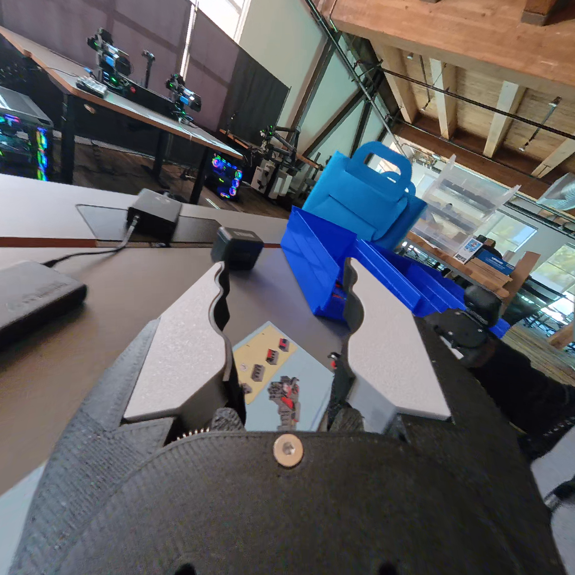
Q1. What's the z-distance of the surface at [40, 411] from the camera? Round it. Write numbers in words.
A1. Sixteen centimetres.

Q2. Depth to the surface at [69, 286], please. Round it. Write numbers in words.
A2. Twenty-two centimetres.

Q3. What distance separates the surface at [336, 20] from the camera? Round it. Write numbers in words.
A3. Three hundred sixty-five centimetres.

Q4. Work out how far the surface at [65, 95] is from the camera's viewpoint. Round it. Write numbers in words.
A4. One hundred forty-seven centimetres.

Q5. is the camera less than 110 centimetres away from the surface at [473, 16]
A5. Nope.

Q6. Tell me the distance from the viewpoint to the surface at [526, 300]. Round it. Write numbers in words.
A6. Two hundred five centimetres.

